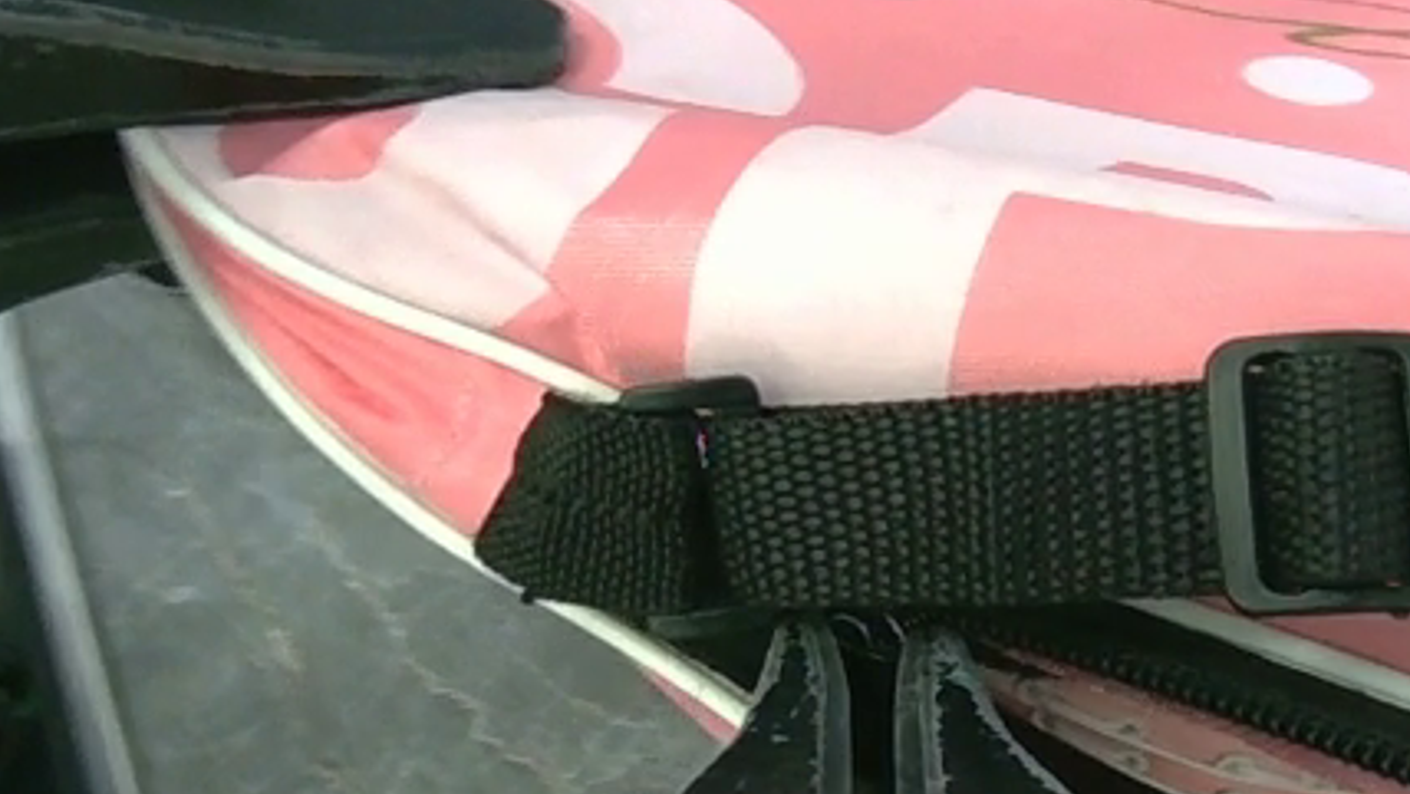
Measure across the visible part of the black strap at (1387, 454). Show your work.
Actual span ≈ 2.3 cm
Edges: (1384, 335), (1391, 612)
Apparent span = √((1391 − 1384)² + (612 − 335)²) = 277 px
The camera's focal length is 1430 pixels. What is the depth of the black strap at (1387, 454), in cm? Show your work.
Distance from the camera = focal length × actual span ÷ apparent span = 1430 × 2.3 ÷ 277 = 11.9 cm
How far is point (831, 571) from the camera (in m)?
0.13
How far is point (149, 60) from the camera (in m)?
0.15
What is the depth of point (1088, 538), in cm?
12.3
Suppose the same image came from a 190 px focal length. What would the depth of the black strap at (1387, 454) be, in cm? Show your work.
Distance from the camera = focal length × actual span ÷ apparent span = 190 × 2.3 ÷ 277 = 1.6 cm
